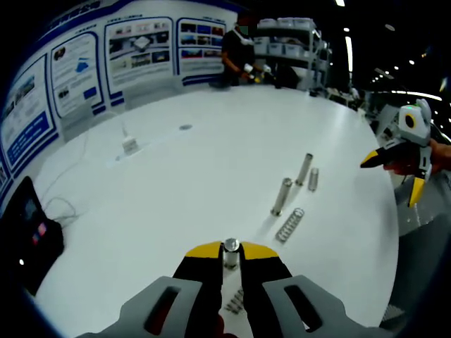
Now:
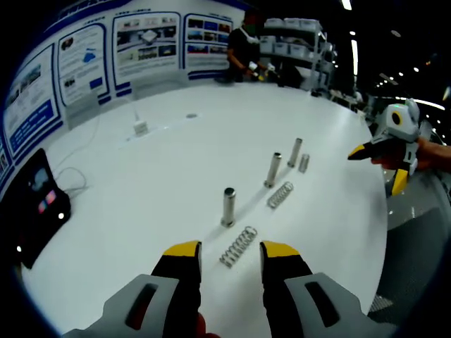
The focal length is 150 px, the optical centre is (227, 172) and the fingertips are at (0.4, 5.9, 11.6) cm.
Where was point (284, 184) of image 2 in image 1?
[294, 210]
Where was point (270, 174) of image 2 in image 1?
[278, 202]
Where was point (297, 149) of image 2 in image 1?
[307, 166]
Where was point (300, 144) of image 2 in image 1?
[310, 160]
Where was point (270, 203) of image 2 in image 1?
[280, 236]
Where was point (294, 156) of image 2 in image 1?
[303, 174]
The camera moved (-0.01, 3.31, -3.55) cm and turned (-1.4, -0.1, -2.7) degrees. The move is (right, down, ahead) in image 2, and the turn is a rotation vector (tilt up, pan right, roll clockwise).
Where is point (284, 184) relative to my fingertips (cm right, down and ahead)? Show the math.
Same point in image 1: (294, 210)
Lens distortion: too large to triangulate
Depth ≈ 22.4 cm
Right of the camera ≈ 8.9 cm
Down from the camera ≈ 1.8 cm
From the fingertips = (right, down, depth) − fingertips = (8.9, 1.8, 22.4) − (0.4, 5.9, 11.6) = (8.5, -4.1, 10.8) cm
Would the fingertips close on that exact spot? no
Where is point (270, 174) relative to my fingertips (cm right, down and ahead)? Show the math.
Same point in image 1: (278, 202)
Lens distortion: small
With the camera's turn undone = (278, 202) rotated by (1.4, 0.1, 2.7) degrees = (277, 201)
Parallax in y = 201 − 174 = 27 px
Pixels from centre = 201 − 172 = 29 px
Depth = (focal length × move down − pixels from centre × move ahead) ÷ parallax = (150 × 3.31 − 29 × (-3.55)) ÷ 27 = (496.5 − (-102.95)) ÷ 27 = 599.45 ÷ 27 = 22.2 cm
Right of the camera ≈ 6.5 cm
Down from the camera ≈ 0.4 cm
From the fingertips = (right, down, depth) − fingertips = (6.5, 0.4, 22.2) − (0.4, 5.9, 11.6) = (6.1, -5.5, 10.6) cm
Would the fingertips close on that exact spot? no
